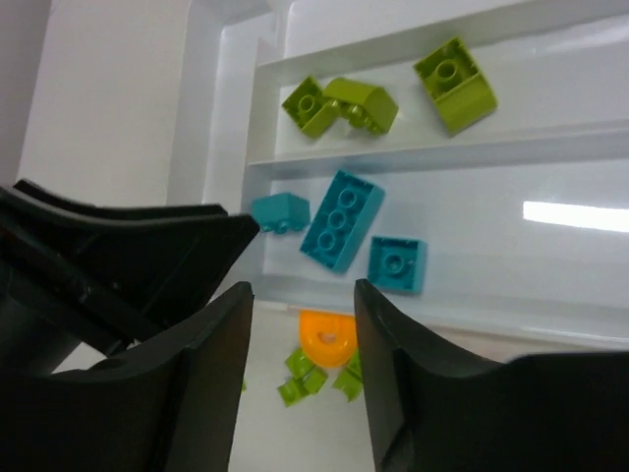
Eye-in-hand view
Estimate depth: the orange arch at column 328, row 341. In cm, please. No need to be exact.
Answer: 28 centimeters from the camera.
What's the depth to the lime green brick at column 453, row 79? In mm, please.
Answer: 232 millimeters.
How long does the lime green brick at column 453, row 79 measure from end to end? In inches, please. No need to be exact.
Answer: Approximately 2 inches.
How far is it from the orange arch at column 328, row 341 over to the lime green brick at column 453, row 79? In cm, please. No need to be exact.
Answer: Somewhere around 19 centimeters.
